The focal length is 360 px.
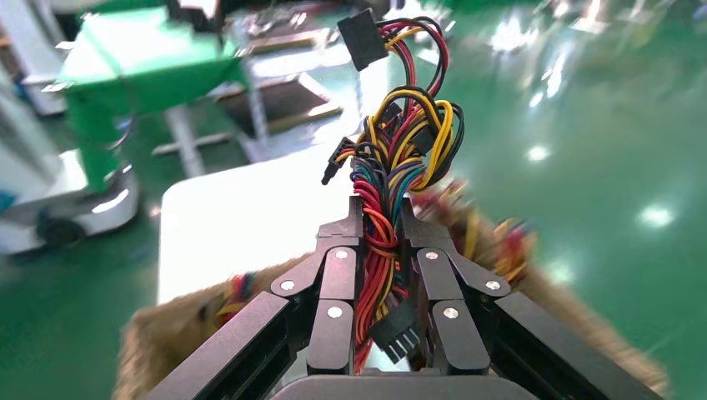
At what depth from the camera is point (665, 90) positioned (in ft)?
9.63

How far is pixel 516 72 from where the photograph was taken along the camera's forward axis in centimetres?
339.6

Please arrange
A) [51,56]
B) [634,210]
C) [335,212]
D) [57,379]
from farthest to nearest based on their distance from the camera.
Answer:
[51,56] > [634,210] > [57,379] > [335,212]

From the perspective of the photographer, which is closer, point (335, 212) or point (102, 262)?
point (335, 212)

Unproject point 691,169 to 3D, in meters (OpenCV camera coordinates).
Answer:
(1.932, -0.198, 2.074)

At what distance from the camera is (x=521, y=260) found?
0.36m

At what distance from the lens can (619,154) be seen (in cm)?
222.3

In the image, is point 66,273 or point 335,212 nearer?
point 335,212

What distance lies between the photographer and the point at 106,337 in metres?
1.40

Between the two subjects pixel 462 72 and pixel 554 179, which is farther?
pixel 462 72

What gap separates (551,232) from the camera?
1.72 meters

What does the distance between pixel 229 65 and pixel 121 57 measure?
0.41 m

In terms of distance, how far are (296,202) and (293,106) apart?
4.038 feet

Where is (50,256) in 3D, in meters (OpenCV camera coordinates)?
(-1.494, 0.256, 1.760)

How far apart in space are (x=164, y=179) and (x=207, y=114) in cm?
91.3

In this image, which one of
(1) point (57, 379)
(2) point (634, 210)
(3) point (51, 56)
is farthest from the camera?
(3) point (51, 56)

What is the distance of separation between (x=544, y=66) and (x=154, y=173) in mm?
3522

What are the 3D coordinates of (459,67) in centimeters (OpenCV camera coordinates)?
(102.4, -135.2, 357.6)

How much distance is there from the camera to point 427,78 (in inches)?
131.25

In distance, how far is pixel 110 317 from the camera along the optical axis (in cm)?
147.1

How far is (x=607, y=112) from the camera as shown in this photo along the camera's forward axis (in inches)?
105.10

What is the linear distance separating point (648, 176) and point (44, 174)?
312.1 centimetres

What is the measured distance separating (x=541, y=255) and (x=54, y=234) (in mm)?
2279
